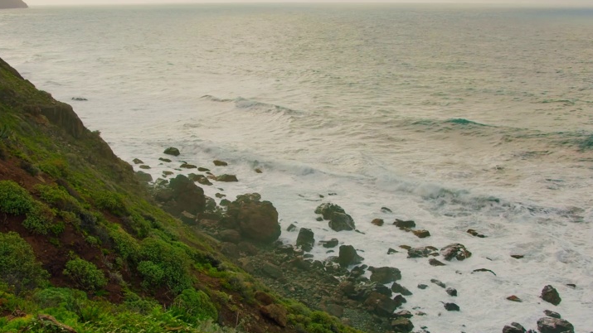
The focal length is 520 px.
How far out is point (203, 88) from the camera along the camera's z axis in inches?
1992

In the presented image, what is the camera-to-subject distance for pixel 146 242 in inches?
448

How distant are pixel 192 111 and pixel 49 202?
30.8 metres

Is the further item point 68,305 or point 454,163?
point 454,163

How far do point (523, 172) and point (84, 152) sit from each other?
22579 mm

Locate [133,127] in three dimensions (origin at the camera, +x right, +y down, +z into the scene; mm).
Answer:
(-11293, -2702, 36034)

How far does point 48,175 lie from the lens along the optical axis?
502 inches

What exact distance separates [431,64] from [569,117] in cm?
2965

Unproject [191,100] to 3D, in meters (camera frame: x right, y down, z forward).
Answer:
(-9.10, -5.65, 44.89)

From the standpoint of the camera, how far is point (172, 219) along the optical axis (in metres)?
18.1

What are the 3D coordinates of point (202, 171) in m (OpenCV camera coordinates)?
(-4.99, 0.31, 27.50)

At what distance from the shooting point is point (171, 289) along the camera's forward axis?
1019 centimetres

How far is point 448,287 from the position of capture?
18230mm

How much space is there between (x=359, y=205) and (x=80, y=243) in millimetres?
15925

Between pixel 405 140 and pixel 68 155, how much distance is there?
22.6 m

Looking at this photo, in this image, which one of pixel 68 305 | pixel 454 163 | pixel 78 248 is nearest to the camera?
pixel 68 305

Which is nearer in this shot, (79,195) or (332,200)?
(79,195)

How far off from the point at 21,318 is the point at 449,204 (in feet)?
71.0

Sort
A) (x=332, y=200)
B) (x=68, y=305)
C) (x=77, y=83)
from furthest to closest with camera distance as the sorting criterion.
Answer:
(x=77, y=83), (x=332, y=200), (x=68, y=305)

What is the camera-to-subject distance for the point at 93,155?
20.2 meters

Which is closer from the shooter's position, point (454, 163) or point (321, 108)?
point (454, 163)

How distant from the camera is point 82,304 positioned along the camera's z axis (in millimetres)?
7497

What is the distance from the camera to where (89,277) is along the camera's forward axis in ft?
30.2
